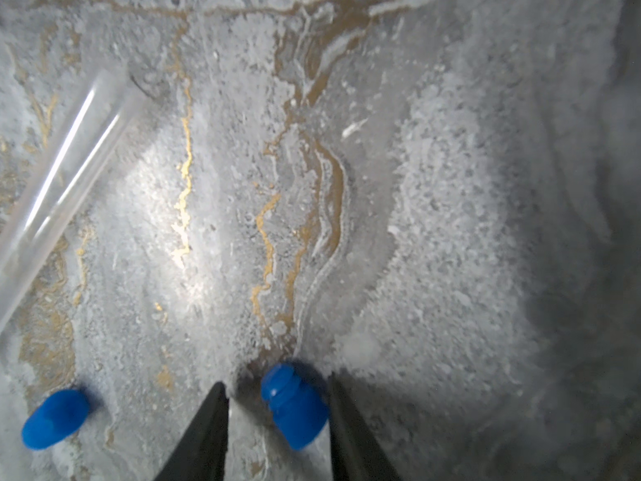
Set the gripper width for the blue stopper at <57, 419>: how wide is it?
About 1.5 cm.
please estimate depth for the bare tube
About 9.1 cm.
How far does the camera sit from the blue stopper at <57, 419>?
About 10.3 cm.
